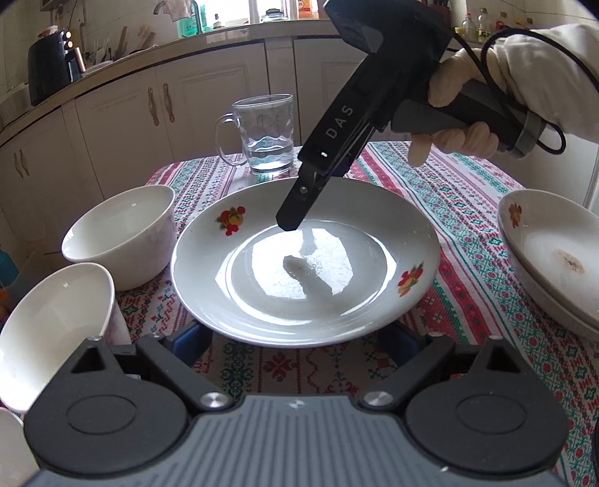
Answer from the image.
Guess how far the surface at (346,77) is from the lens.
Roughly 761 millimetres from the viewpoint.
How far away from the viewer does the surface at (423,305) sit?
Looks like 166 millimetres.
Which has the lower depth value, the surface at (475,235) or the surface at (444,202)?
It looks like the surface at (475,235) is nearer.
